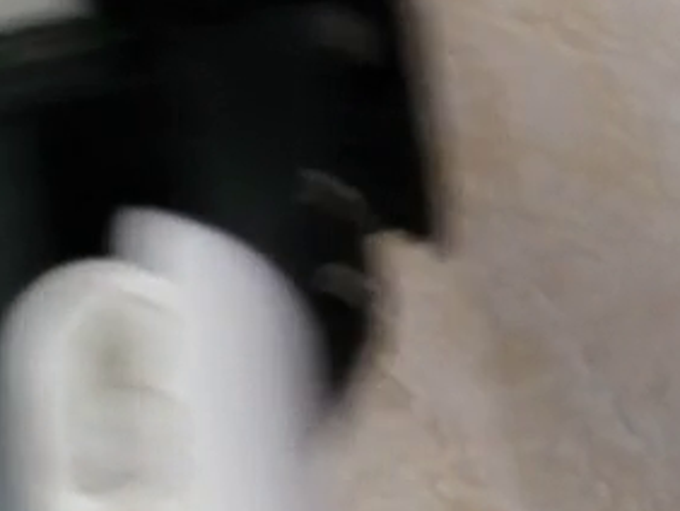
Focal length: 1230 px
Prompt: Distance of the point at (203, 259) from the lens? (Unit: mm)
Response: Its depth is about 152mm.

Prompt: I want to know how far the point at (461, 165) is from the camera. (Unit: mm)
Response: Close to 541mm.

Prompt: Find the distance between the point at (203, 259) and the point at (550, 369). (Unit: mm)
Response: I get 336mm.

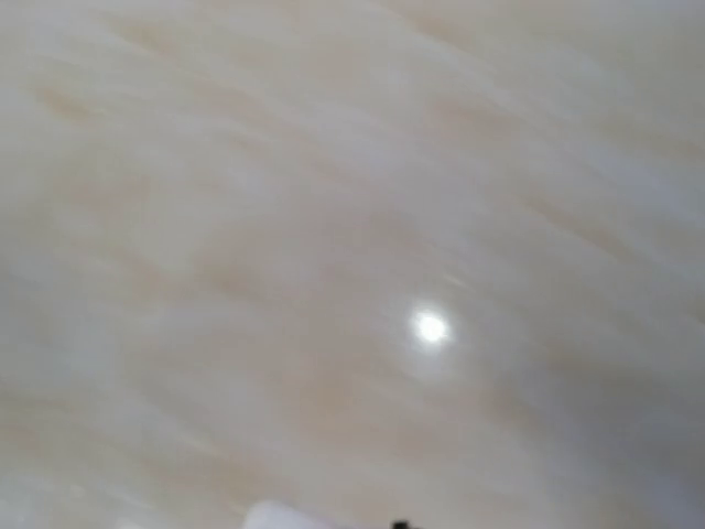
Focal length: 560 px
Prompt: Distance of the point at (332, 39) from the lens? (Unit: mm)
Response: Its depth is about 231mm.

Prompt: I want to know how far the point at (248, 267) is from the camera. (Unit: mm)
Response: Close to 209mm.

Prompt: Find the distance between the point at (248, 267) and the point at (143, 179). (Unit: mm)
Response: I get 71mm.

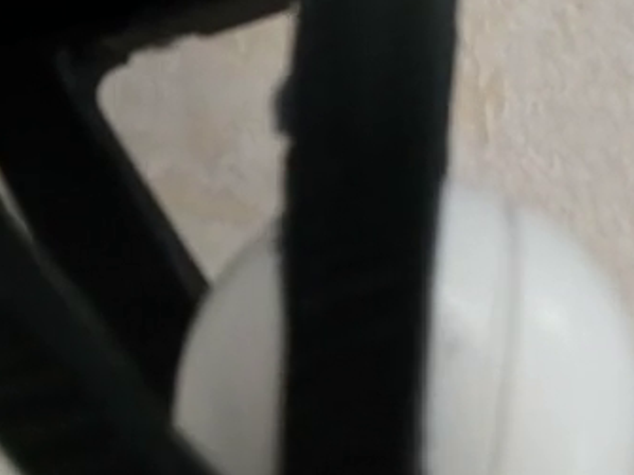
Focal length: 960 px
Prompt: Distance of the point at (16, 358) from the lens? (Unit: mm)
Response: Its depth is about 63mm.

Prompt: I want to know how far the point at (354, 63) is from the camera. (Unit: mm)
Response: Close to 54mm.

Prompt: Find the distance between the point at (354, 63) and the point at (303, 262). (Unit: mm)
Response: I get 12mm.

